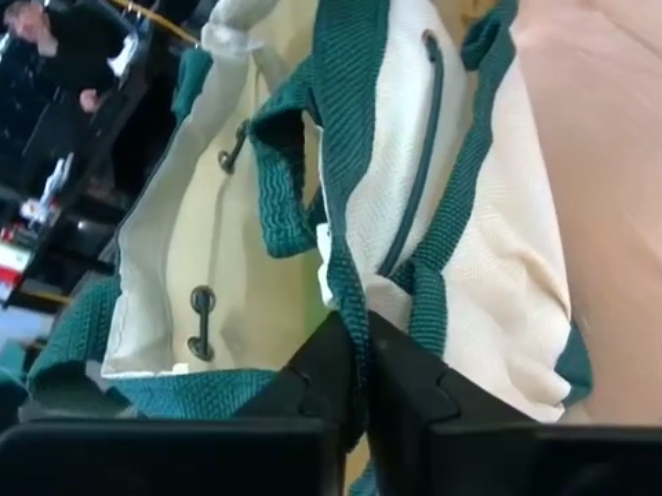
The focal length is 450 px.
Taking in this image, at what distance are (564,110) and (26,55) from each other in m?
3.053

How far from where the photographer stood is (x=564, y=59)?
22.7cm

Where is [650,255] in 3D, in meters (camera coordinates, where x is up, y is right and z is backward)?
(-0.003, 0.118, -0.169)

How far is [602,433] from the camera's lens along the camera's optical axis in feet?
0.116

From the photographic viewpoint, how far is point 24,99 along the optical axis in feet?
8.278

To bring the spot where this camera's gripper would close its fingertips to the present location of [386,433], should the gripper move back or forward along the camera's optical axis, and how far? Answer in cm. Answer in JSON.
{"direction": "back", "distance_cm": 3.2}

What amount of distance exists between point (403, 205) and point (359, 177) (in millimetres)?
15

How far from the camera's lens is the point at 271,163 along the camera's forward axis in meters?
0.126

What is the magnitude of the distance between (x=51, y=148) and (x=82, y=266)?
800mm

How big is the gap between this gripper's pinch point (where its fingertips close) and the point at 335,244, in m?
0.021

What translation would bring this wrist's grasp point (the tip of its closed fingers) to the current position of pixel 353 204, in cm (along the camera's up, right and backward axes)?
(3.2, 0.1, -0.8)

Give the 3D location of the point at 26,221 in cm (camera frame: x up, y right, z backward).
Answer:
(13.2, -148.8, -209.4)

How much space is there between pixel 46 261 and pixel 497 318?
2653 millimetres

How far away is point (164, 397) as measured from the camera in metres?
0.103

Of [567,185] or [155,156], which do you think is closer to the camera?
[567,185]

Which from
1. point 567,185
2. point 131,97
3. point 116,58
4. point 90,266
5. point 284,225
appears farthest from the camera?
point 90,266

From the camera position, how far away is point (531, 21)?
25.2 cm

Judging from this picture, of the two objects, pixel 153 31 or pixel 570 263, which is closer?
pixel 570 263

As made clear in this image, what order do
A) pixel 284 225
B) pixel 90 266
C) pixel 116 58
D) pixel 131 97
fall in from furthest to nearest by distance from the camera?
pixel 90 266 → pixel 116 58 → pixel 131 97 → pixel 284 225

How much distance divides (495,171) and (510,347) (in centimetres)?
5.3

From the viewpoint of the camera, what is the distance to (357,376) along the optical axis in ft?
0.292

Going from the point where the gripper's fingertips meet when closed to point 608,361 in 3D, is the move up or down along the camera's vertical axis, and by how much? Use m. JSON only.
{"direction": "down", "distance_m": 0.021}

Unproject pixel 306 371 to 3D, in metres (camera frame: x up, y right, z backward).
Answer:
(-0.020, -0.004, -0.072)

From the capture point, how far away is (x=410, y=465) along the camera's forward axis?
0.216 ft

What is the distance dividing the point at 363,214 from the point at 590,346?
0.115 m

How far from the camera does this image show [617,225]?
18.2cm

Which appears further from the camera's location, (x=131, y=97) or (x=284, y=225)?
(x=131, y=97)
